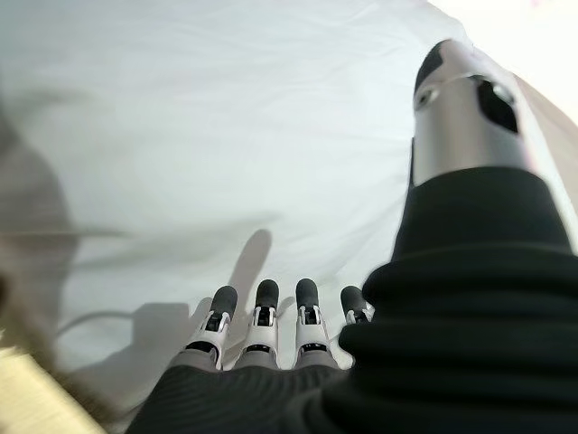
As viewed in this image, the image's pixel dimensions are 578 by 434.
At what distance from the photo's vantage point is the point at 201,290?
18.5 centimetres

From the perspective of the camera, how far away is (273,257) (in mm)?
191
